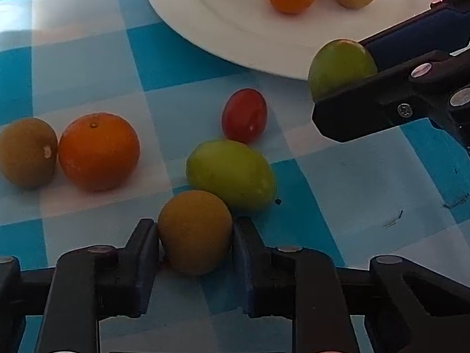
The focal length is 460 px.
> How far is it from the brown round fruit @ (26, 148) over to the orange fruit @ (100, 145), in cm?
3.3cm
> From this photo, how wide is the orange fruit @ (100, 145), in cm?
3.3cm
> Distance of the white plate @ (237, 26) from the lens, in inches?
9.9in
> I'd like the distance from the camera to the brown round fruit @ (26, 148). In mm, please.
180mm
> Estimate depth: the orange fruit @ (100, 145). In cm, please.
17.8cm
